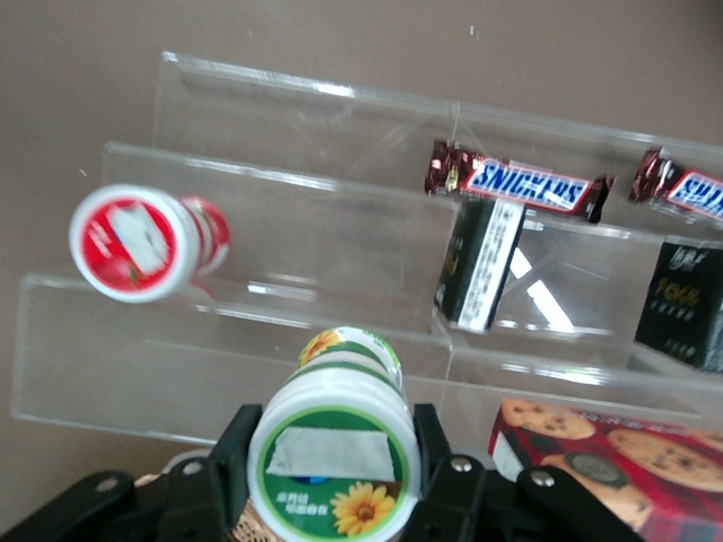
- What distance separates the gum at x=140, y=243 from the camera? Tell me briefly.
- It's about 20.4 centimeters away.
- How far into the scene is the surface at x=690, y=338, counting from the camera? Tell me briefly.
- The camera is 25.6 centimeters from the surface at x=690, y=338.
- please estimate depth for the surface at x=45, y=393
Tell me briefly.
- 23.7 centimeters or so.
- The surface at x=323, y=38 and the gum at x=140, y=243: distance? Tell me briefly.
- Roughly 24.8 centimeters in a straight line.
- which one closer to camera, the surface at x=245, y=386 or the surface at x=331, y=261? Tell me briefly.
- That's the surface at x=245, y=386.
